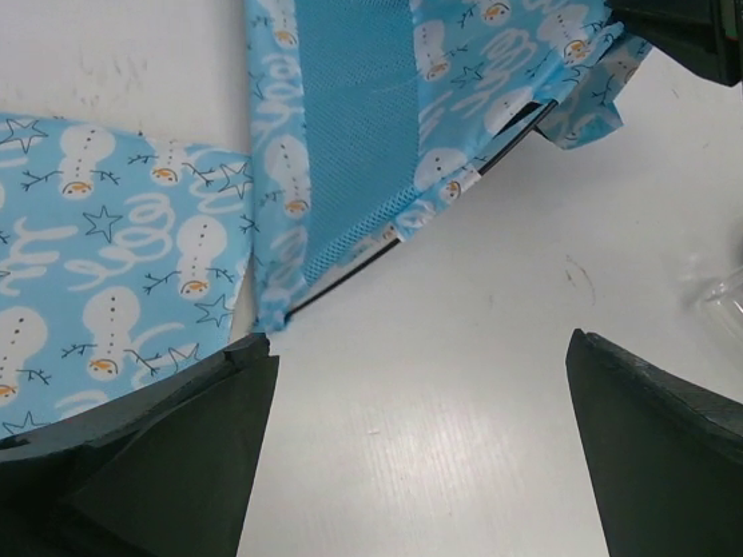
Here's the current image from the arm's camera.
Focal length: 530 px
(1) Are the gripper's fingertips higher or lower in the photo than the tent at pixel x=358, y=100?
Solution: lower
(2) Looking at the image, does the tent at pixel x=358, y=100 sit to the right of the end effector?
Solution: no
